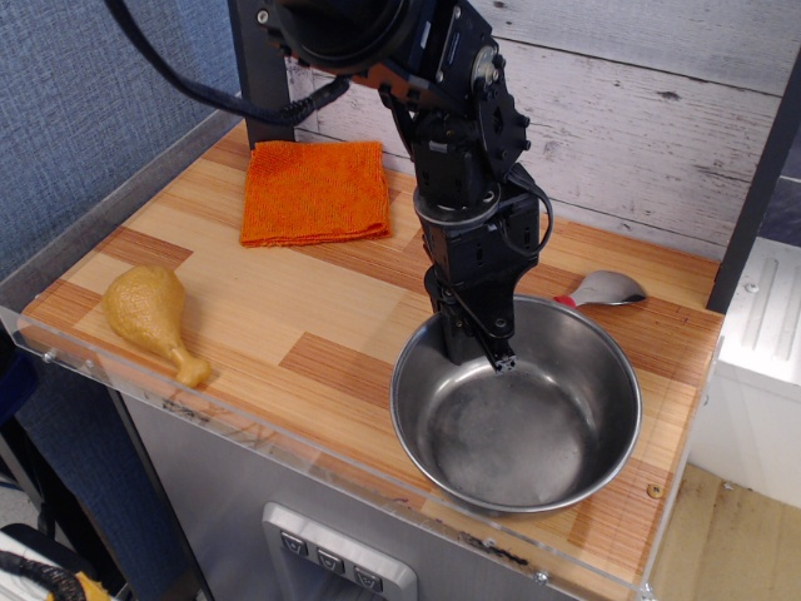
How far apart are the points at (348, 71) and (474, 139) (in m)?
0.094
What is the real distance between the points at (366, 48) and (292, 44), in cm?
2.9
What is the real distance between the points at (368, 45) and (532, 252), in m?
0.165
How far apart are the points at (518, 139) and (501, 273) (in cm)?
6.7
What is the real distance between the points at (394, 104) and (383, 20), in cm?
9.5
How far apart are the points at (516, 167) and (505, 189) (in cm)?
1.2
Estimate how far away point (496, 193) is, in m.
0.339
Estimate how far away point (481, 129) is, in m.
0.297
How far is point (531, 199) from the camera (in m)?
0.341
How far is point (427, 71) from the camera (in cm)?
26.6
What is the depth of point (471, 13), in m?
0.267
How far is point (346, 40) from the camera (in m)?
0.223
